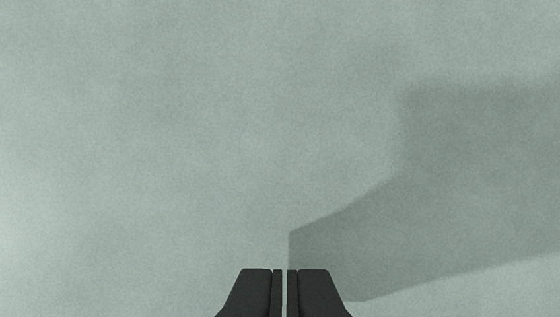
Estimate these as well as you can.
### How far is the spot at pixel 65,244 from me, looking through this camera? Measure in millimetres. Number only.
132

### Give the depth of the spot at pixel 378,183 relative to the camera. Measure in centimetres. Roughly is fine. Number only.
13

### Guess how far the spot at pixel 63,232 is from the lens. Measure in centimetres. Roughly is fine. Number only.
13

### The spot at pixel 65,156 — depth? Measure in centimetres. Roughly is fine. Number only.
13

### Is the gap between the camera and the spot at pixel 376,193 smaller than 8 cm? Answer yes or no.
No

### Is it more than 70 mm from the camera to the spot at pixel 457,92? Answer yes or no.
Yes

